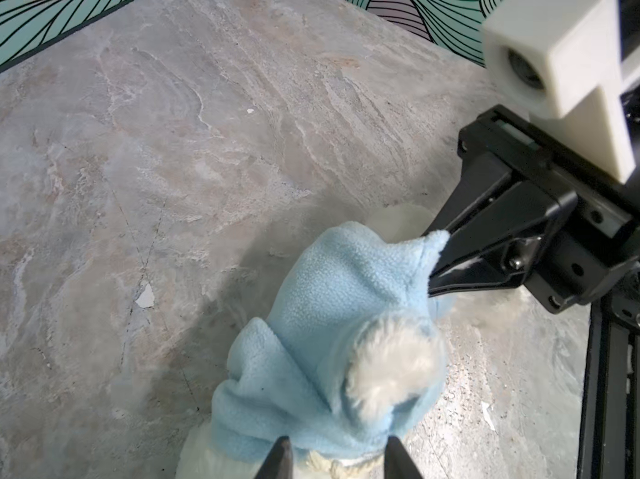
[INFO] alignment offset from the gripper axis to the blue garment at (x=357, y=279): Right: 1.2 centimetres, up: 1.7 centimetres
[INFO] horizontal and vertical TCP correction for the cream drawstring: Right: 0.3 centimetres, down: 4.6 centimetres
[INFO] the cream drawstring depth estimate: 13.5 centimetres
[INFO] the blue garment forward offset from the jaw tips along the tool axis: 7.2 centimetres
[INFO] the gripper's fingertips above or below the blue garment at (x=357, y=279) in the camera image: Below
